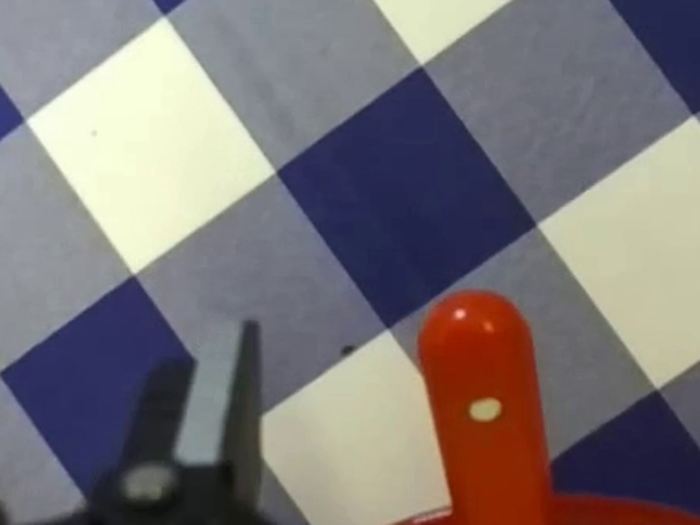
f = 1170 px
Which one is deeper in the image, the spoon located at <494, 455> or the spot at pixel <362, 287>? The spot at pixel <362, 287>.
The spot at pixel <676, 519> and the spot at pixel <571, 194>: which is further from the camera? The spot at pixel <571, 194>.
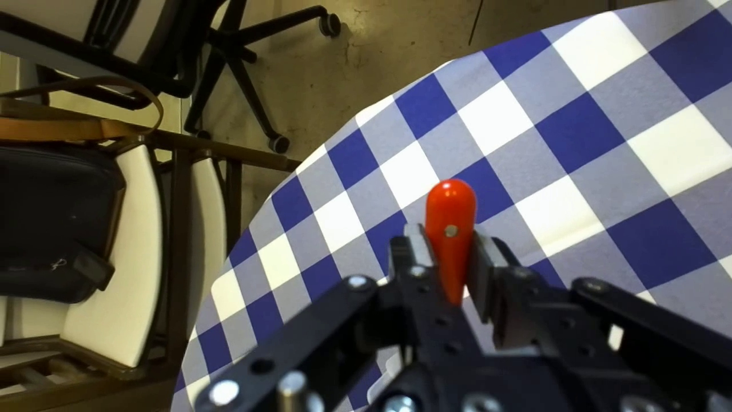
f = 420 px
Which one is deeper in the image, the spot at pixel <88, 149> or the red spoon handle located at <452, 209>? The spot at pixel <88, 149>.
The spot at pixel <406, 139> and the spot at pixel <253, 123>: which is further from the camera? The spot at pixel <253, 123>.
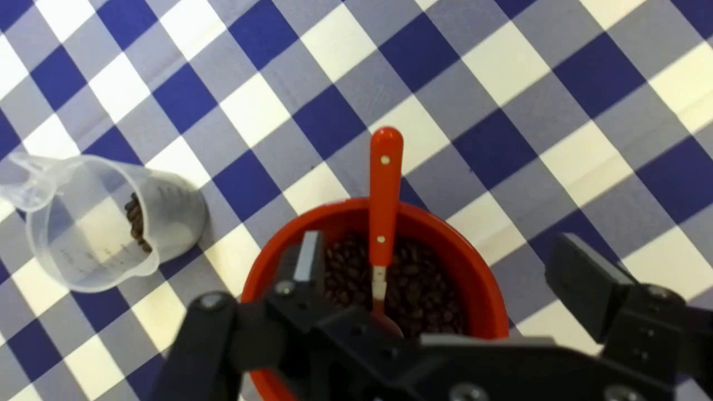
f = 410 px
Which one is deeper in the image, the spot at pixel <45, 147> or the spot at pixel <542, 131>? The spot at pixel <45, 147>.
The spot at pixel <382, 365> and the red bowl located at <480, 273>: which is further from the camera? The red bowl located at <480, 273>.
